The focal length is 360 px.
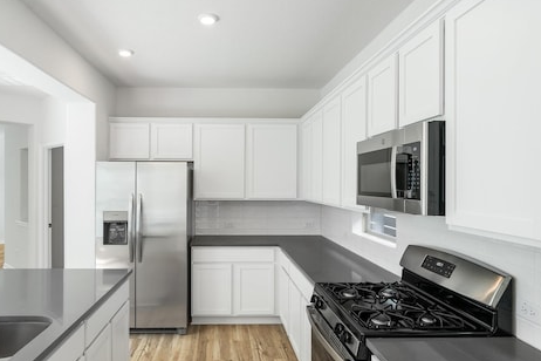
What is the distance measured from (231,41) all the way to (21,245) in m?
4.81

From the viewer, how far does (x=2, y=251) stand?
754 cm

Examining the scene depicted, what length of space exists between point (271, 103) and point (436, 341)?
3.52 metres

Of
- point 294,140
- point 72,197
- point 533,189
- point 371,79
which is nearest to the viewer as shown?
point 533,189

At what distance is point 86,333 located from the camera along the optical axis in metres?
1.62

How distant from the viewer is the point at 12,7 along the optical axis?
2.14 meters

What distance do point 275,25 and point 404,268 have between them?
6.36 ft

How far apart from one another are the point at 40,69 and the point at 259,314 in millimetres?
3023

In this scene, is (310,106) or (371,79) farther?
(310,106)

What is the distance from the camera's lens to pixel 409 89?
1.84 meters

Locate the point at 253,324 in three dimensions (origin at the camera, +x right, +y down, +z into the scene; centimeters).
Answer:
(-20, 159, 384)

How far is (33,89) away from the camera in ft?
14.0

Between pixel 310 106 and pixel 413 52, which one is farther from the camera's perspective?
pixel 310 106

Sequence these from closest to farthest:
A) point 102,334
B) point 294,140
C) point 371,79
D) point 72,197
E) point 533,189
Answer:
point 533,189 < point 102,334 < point 371,79 < point 72,197 < point 294,140

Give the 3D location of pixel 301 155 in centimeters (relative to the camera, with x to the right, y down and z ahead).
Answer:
(33, -27, 407)

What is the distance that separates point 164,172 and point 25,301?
1.98 meters

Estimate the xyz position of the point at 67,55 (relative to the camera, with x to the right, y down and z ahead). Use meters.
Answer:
(-1.73, -1.06, 2.93)

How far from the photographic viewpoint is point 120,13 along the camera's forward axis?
249 cm

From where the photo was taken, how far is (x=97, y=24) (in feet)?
8.65

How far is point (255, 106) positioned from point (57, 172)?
9.53ft

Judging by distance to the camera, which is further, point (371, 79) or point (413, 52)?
point (371, 79)

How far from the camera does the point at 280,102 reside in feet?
15.0

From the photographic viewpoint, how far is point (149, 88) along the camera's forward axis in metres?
4.32
